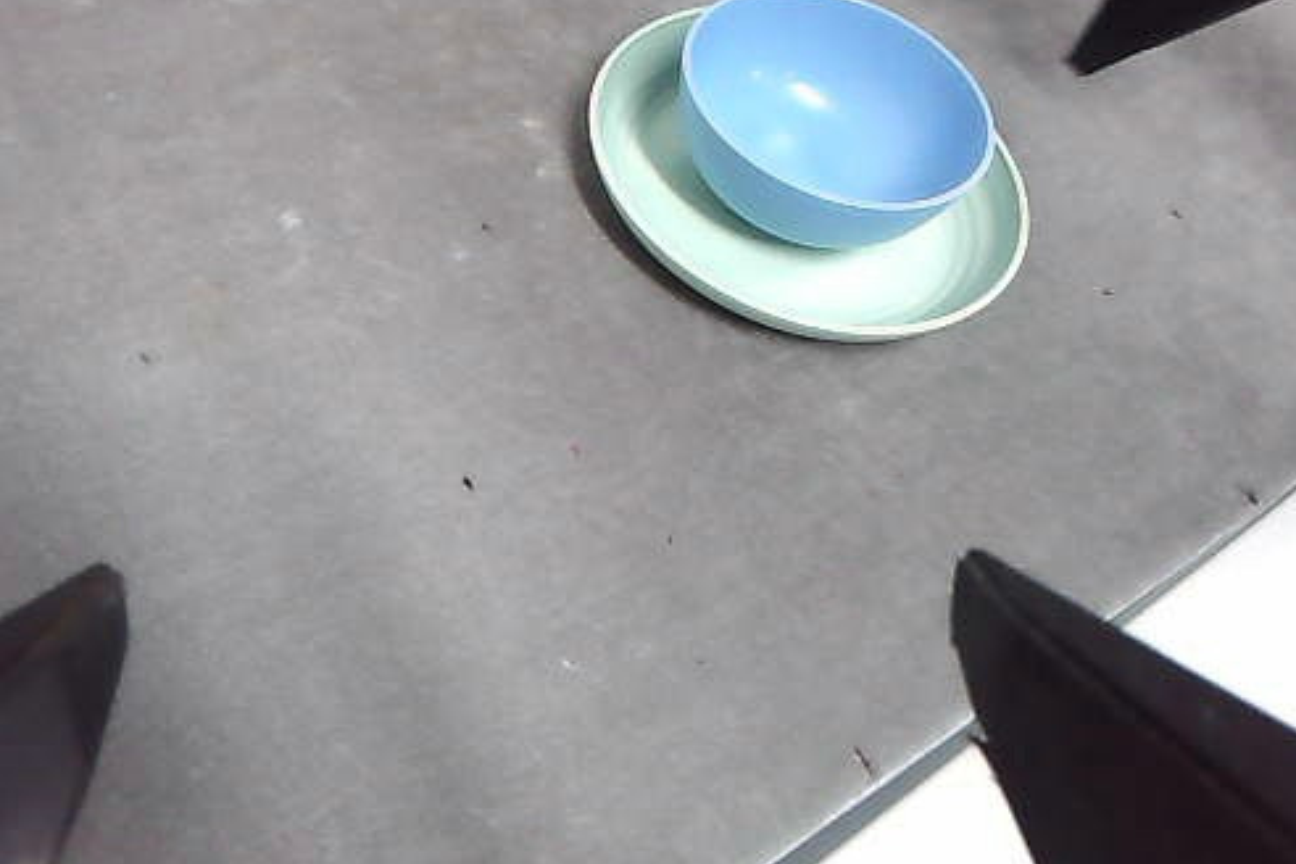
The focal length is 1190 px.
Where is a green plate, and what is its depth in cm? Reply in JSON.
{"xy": [920, 283], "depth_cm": 51.5}
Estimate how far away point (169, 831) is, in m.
0.335
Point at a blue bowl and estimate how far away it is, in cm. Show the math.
Pixel: (836, 125)
Edge pixels: (683, 117), (989, 117)
Size in pixels = 989 - 683 = 306 px
Actual size: about 13.0 cm
Depth = focal length * actual size / size in pixels = 1190 * 13.0 / 306 = 50.6 cm
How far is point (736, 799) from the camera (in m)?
0.370
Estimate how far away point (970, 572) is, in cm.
11.9
